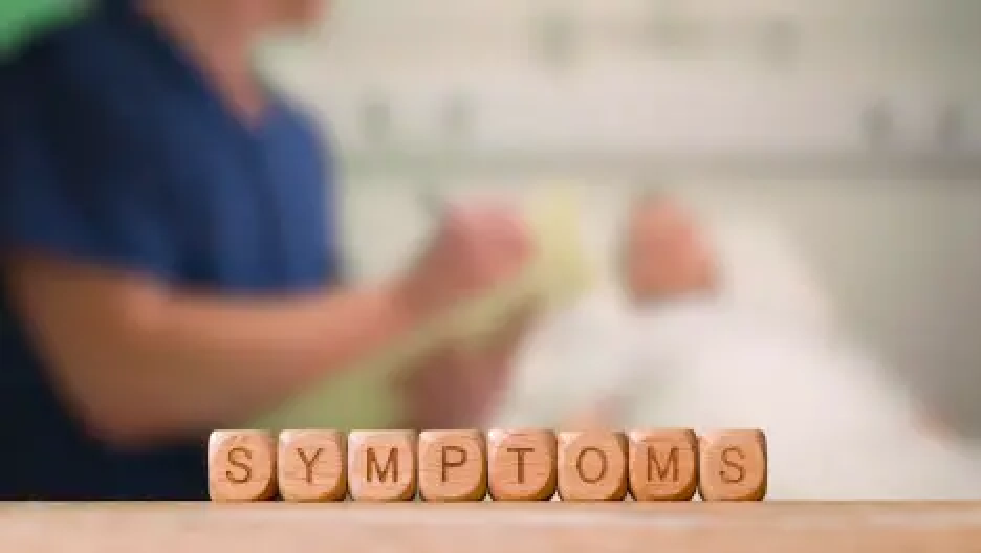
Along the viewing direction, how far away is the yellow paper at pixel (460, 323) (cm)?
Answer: Estimated at 179.0 cm.
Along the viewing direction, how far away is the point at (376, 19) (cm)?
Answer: Estimated at 182.1 cm.
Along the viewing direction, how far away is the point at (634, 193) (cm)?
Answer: Estimated at 179.8 cm.
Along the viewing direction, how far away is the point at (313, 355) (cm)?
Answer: Estimated at 179.2 cm.
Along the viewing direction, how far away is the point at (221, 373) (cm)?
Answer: Estimated at 178.8 cm.
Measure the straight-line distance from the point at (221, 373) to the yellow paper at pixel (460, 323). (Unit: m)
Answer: Straight line: 0.182 m.
